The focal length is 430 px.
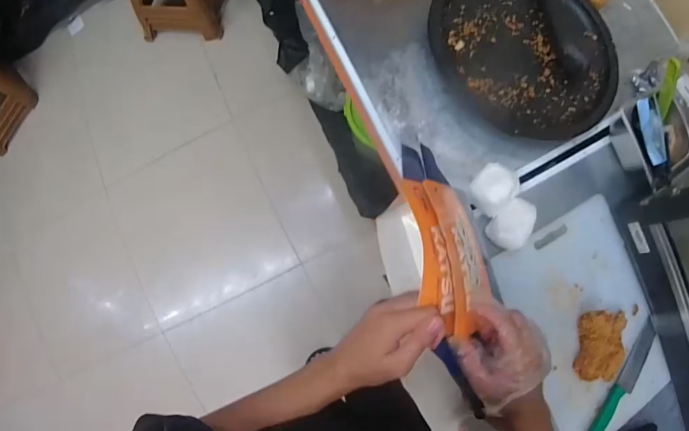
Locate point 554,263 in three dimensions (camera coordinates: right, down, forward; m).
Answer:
(0.367, 0.092, 0.691)

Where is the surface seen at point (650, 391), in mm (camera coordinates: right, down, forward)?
(580, 370, 633)

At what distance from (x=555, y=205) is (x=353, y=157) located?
2.590ft

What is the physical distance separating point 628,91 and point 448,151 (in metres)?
0.45

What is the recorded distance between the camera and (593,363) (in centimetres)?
62.1

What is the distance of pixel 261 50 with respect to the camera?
1.46m

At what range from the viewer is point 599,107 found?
2.134 ft

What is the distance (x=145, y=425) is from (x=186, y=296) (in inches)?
26.45

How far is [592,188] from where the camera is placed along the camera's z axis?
2.340ft

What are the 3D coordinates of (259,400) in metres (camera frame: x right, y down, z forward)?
(-0.093, 0.197, 0.421)

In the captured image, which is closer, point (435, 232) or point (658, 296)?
point (435, 232)

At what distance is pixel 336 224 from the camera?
4.924 ft

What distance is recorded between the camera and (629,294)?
674 millimetres

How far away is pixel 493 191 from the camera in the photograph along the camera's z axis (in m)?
0.64

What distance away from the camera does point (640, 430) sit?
24.42 inches

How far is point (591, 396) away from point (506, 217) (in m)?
0.38

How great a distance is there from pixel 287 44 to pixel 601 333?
1290 millimetres

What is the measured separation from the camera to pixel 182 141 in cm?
157.2

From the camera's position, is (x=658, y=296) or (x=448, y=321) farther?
(x=658, y=296)

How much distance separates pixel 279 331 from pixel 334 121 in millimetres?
791
